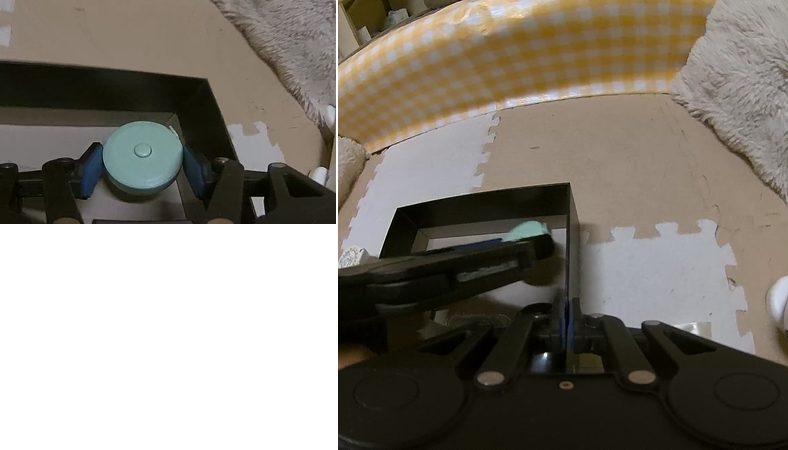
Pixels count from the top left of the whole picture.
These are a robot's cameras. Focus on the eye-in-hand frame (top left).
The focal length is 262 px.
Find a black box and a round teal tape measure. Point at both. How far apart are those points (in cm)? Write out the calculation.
Black box: at (46, 81), depth ≈ 14.1 cm
Round teal tape measure: at (143, 161), depth ≈ 14.3 cm
Difference across the image ≈ 7.1 cm
Depth difference = 14.3 - 14.1 = 0.2 cm
Straight-line distance = √(difference across the image² + depth difference²) = √(7.1² + 0.2²) = 7.1 cm
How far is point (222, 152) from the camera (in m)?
0.157
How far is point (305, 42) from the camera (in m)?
0.325
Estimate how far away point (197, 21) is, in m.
0.363
